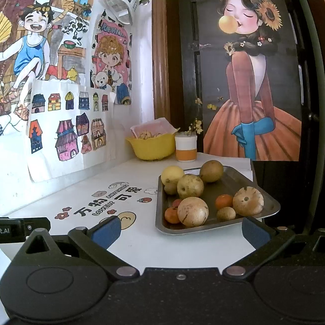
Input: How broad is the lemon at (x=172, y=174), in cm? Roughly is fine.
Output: Around 5 cm across.
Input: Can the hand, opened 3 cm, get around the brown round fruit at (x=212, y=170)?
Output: no
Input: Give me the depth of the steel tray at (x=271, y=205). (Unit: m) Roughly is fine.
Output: It's 0.28 m away.
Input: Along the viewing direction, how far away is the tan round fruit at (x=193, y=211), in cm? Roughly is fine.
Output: 26 cm from the camera.
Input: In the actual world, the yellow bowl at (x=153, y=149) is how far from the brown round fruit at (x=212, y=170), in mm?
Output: The distance is about 309 mm.
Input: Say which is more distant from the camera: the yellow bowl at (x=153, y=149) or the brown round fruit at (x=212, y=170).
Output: The yellow bowl, I'd say.
